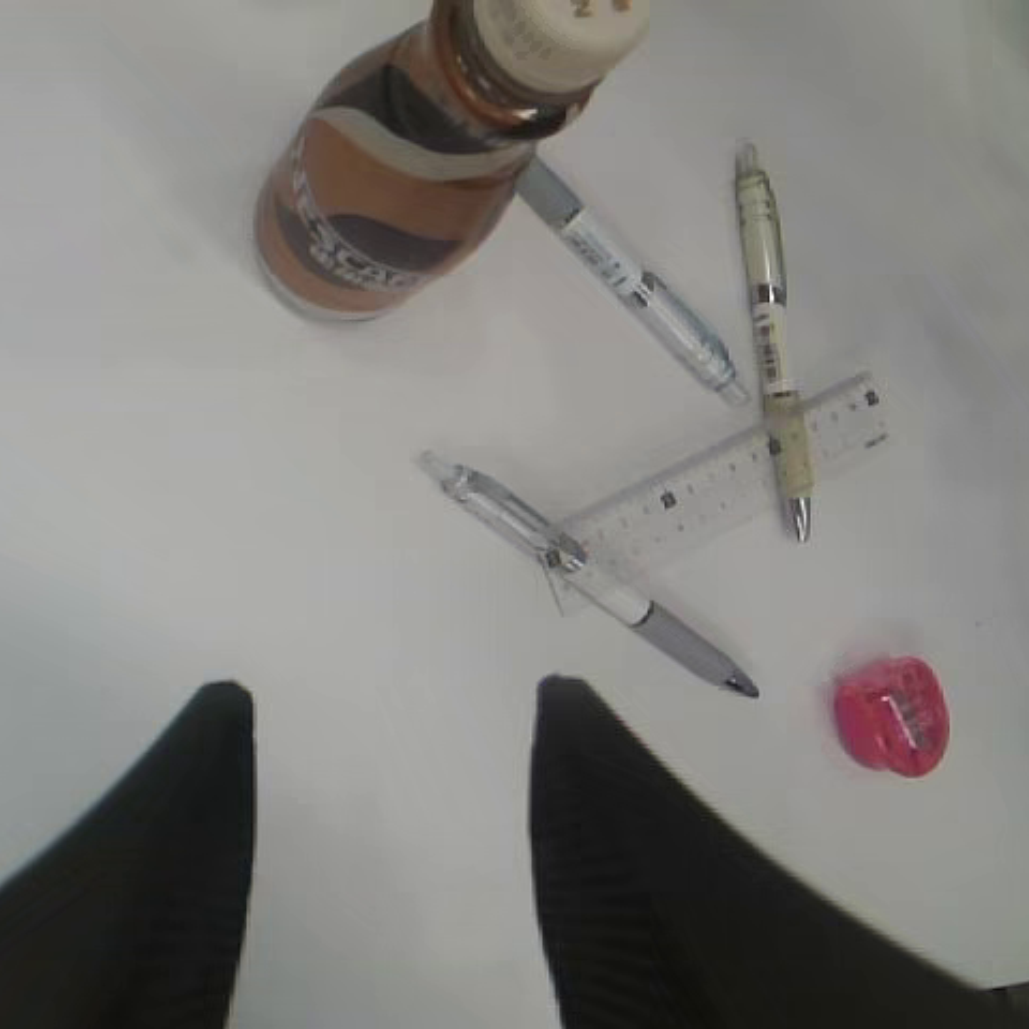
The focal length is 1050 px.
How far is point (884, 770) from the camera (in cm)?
40.2
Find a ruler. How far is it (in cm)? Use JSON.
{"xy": [721, 487], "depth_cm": 37.7}
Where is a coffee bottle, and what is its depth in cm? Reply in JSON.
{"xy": [391, 183], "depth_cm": 24.9}
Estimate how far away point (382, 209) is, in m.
0.26
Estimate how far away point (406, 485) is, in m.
0.35
